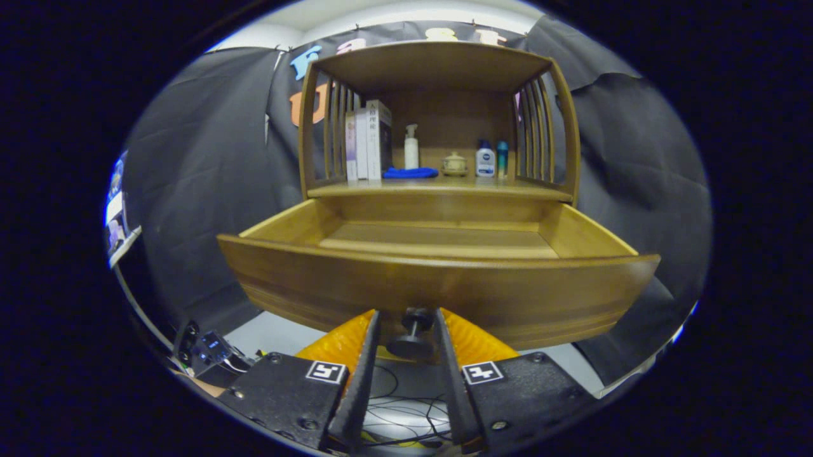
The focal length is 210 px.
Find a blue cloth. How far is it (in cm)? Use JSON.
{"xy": [394, 173], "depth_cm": 54.2}
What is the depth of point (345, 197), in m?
0.471
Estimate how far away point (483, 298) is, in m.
0.138
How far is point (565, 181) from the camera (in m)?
0.319
